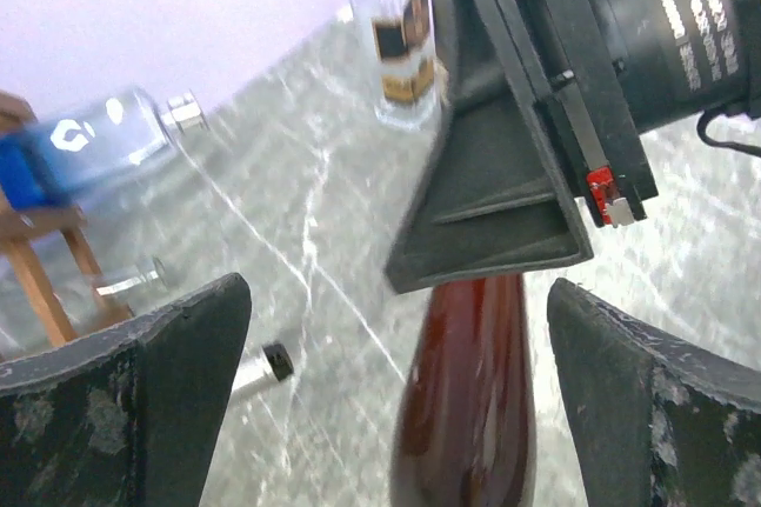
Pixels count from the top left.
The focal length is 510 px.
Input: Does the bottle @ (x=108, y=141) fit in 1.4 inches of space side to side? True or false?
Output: False.
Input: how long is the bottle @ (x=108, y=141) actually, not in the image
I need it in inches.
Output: 5.5 inches.
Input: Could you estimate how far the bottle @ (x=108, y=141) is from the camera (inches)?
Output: 16.3 inches.
